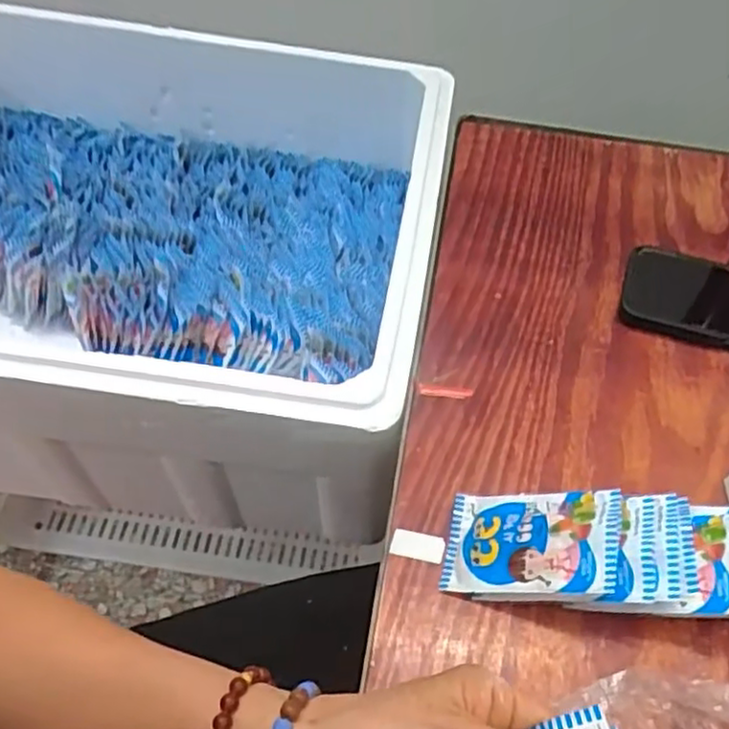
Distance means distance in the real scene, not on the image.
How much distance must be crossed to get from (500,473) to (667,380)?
0.150 metres

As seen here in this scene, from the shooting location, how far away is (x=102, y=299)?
2.236 feet

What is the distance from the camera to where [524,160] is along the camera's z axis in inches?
25.49

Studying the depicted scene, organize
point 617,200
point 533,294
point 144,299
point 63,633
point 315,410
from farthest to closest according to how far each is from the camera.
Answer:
point 144,299 > point 617,200 > point 533,294 > point 315,410 > point 63,633

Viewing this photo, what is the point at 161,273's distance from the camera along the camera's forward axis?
2.322ft

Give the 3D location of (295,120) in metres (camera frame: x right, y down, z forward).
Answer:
(-0.068, -0.248, 0.767)

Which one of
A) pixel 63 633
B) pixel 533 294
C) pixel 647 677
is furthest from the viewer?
pixel 533 294

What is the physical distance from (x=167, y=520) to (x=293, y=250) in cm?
56.4

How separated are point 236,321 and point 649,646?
0.464 metres

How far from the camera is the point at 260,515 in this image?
59.7cm

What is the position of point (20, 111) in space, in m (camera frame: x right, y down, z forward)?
(-0.367, -0.265, 0.826)

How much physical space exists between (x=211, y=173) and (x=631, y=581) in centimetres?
61.7

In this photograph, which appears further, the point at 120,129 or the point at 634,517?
the point at 120,129

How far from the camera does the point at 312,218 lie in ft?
2.426

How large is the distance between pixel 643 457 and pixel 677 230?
23.5 cm

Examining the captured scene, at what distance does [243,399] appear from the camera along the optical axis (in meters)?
0.477

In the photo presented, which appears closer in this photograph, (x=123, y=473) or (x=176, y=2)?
(x=123, y=473)

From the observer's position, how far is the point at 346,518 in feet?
1.871

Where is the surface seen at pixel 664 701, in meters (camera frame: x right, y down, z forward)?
(0.164, 0.184, 0.347)

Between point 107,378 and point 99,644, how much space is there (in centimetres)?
21.6

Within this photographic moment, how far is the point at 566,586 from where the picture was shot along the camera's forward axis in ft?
1.194

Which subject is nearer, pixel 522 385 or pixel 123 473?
pixel 522 385

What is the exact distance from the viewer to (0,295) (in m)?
0.779
